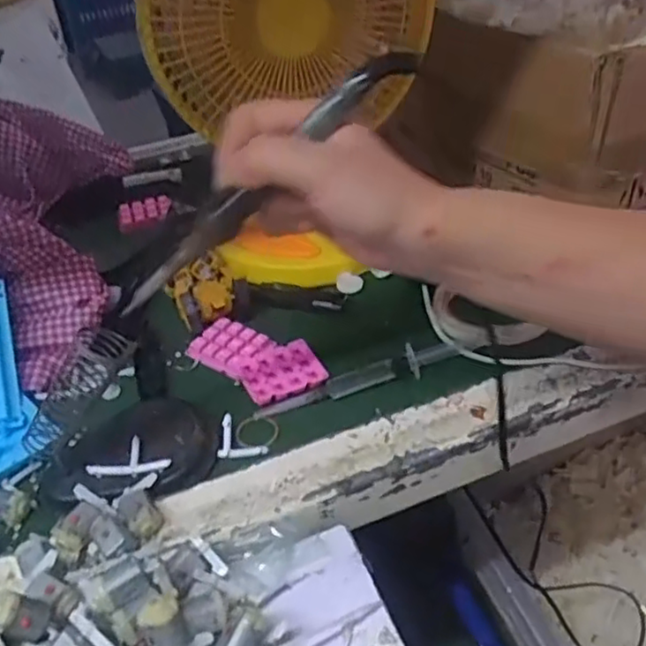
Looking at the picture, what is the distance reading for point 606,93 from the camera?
0.507 meters

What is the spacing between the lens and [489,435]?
44.9 centimetres

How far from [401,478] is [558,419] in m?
0.120

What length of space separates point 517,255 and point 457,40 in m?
0.303

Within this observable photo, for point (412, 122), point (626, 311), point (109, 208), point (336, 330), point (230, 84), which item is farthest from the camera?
point (109, 208)

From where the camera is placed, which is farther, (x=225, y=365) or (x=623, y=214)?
(x=225, y=365)

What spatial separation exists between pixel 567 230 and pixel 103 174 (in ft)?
1.850

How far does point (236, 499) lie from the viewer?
1.378ft

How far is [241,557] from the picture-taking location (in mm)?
399

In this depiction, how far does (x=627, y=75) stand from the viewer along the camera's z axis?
0.500 metres

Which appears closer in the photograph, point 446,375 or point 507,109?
point 446,375

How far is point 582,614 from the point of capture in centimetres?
84.4

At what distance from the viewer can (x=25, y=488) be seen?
45.6 cm

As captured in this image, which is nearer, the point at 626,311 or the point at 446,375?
the point at 626,311

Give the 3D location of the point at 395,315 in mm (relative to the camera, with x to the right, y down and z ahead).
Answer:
(61, -6, 563)

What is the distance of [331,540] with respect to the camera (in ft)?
1.337

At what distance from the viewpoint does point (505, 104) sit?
22.40 inches

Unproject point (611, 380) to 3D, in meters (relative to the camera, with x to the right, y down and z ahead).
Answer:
(0.204, 0.041, 0.473)

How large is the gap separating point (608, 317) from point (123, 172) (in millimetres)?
587

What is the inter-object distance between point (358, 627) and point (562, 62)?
1.397ft

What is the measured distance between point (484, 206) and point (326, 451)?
0.192 metres

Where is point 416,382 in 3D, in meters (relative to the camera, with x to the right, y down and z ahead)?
(0.071, 0.045, 0.505)

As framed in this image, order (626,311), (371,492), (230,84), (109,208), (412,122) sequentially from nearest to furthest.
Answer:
(626,311) → (371,492) → (230,84) → (412,122) → (109,208)
